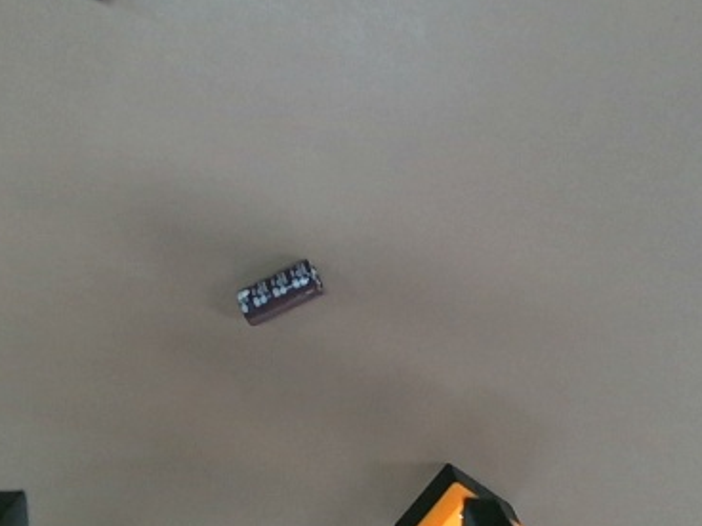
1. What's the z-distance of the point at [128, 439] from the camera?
About 59.9 cm.
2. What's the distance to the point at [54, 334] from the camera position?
About 57.6 cm.
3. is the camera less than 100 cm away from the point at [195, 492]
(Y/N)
Y.
